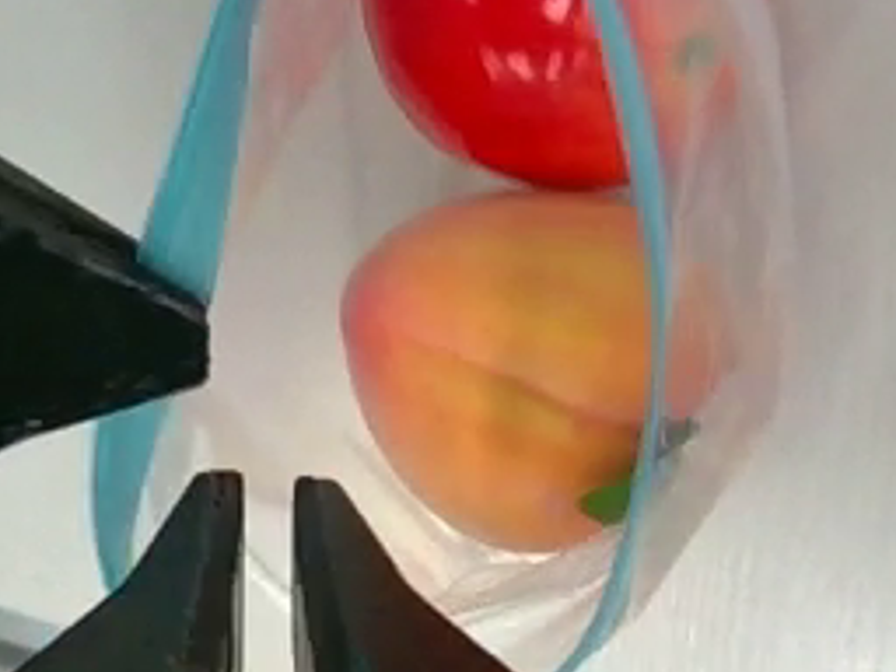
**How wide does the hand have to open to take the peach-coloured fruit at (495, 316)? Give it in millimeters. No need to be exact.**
About 58 mm

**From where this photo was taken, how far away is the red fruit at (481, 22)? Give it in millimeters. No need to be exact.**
About 260 mm

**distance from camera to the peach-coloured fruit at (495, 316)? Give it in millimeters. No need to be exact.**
About 259 mm

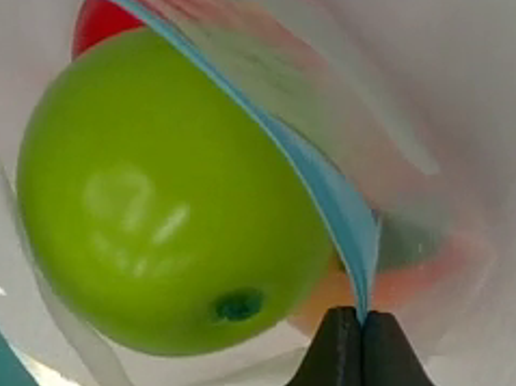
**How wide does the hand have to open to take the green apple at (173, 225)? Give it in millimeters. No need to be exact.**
About 73 mm

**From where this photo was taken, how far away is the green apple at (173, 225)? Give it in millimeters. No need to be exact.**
About 177 mm

